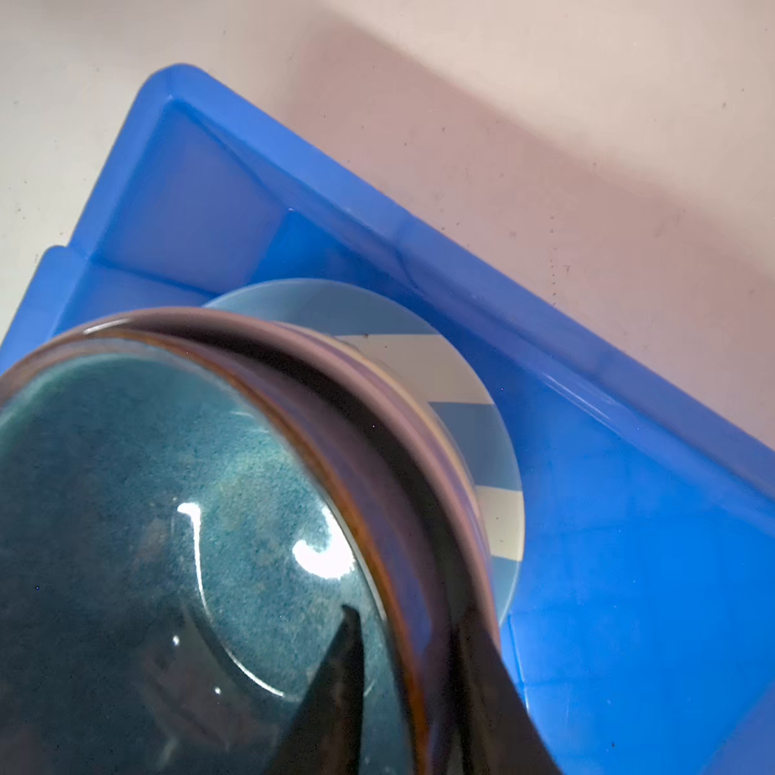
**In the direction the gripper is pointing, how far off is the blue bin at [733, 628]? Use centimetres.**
7.6

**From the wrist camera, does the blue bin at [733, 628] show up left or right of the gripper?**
right

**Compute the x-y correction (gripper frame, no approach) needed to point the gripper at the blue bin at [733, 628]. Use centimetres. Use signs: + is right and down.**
(16.1, 10.8)

